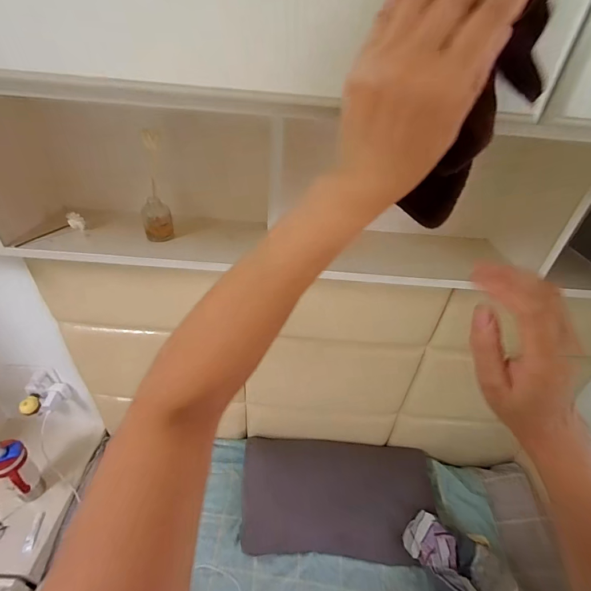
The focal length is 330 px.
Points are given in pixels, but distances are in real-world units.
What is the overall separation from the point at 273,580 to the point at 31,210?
1.287 m

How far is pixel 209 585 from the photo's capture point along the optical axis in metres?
1.035

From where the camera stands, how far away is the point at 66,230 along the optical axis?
0.716 metres

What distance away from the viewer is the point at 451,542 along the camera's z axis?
43.42 inches

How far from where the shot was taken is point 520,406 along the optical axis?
0.237 metres

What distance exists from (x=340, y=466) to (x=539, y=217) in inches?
42.94

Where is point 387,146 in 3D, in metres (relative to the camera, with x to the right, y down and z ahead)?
(0.058, -0.094, 0.208)

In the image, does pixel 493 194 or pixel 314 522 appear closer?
pixel 493 194

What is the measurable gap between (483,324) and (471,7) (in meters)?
0.186

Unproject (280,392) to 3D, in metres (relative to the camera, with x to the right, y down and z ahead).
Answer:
(-0.061, 0.409, 1.381)

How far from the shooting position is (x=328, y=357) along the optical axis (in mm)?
1387

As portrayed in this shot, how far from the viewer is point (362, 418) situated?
1384 millimetres

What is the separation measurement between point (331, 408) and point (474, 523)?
2.185ft

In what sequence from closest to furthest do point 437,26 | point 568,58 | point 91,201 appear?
point 437,26 → point 568,58 → point 91,201

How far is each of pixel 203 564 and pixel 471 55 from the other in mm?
1423

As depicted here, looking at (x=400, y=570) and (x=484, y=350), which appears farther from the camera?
(x=400, y=570)

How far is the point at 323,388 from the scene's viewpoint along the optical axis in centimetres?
139.9

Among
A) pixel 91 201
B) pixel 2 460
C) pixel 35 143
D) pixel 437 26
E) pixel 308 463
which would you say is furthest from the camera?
pixel 308 463

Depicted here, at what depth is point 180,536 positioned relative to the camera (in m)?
0.187

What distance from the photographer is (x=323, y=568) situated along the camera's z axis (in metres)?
1.126

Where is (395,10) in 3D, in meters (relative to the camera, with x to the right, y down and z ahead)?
(0.055, -0.157, 0.181)

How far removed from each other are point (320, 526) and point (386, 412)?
0.481m

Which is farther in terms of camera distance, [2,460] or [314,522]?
[314,522]
